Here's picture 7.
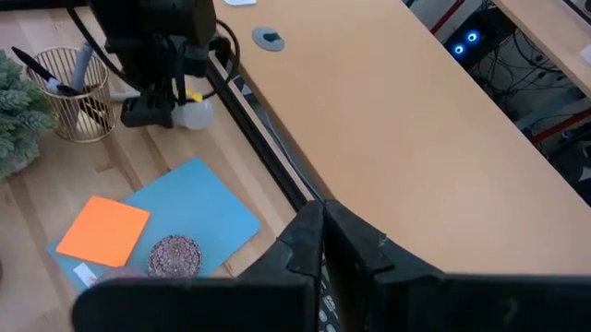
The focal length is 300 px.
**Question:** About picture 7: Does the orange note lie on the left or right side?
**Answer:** left

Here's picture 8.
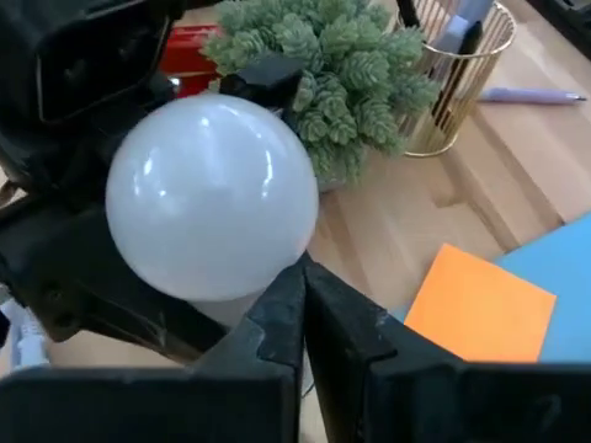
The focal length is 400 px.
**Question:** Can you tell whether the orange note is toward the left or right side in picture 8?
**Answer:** right

